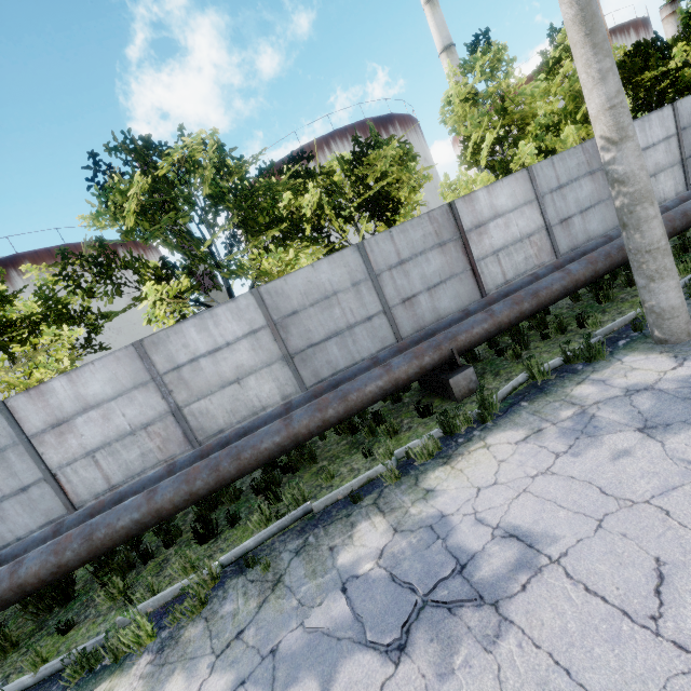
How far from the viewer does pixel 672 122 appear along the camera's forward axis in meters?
11.2

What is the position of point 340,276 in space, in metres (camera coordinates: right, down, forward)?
(-0.12, -1.75, 8.84)

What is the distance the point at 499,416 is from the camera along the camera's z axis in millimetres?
5598

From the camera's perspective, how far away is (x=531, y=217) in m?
10.3

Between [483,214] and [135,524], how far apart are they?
422 inches

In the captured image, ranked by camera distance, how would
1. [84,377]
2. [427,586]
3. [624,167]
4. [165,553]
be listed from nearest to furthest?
[427,586] → [624,167] → [165,553] → [84,377]

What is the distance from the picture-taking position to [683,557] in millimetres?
2672

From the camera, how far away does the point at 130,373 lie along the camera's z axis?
790 centimetres

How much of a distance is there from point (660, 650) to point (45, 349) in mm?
15313

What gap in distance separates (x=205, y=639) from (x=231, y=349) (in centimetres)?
566

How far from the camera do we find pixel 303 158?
41.5 ft

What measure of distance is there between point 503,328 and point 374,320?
338 cm

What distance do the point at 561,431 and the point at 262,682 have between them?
14.4ft

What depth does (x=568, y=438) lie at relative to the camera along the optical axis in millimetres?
4430

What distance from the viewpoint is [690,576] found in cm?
255

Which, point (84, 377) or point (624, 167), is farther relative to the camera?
point (84, 377)

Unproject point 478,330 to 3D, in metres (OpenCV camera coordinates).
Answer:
(2.56, -0.28, 6.64)

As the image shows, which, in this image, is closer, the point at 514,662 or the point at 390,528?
the point at 514,662

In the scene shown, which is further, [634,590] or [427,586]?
[427,586]

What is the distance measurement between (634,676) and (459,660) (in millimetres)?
1122

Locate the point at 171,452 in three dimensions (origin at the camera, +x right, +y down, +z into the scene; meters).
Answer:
(-4.15, 2.56, 8.23)

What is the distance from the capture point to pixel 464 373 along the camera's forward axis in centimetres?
662

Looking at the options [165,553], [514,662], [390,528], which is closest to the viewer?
[514,662]
